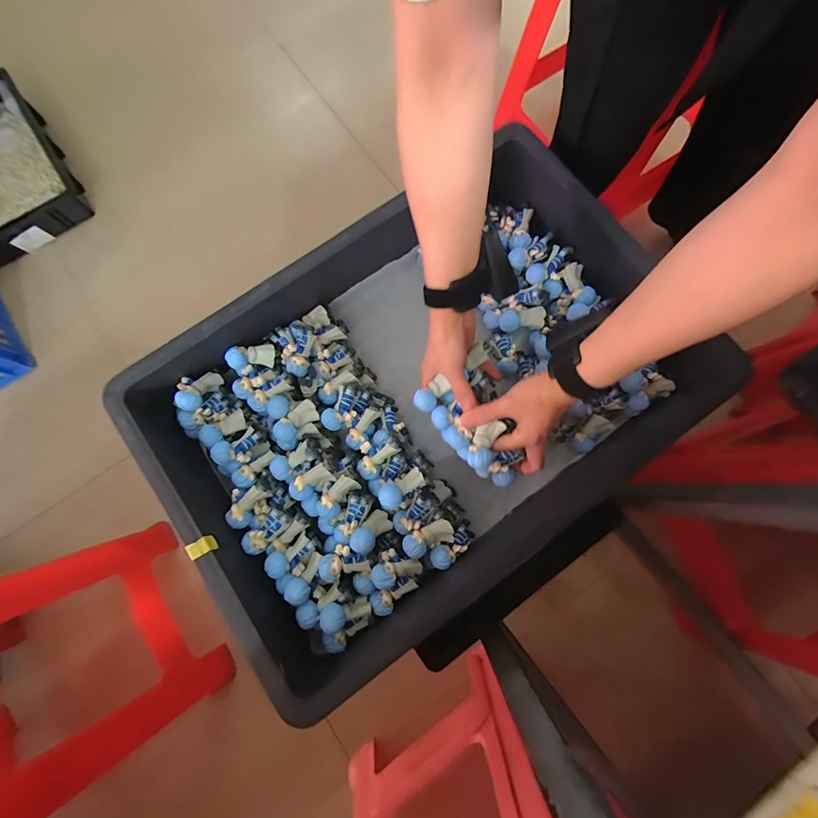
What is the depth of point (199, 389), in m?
0.452
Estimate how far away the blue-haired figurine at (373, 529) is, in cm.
43.9
